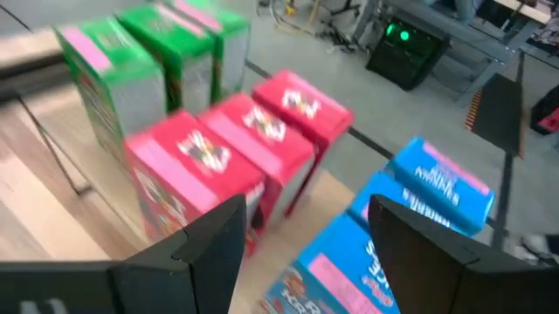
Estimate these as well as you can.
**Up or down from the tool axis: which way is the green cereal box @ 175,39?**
up

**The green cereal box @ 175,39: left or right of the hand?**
left

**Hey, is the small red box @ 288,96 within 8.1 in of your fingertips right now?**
yes

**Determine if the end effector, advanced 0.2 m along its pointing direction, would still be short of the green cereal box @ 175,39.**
no

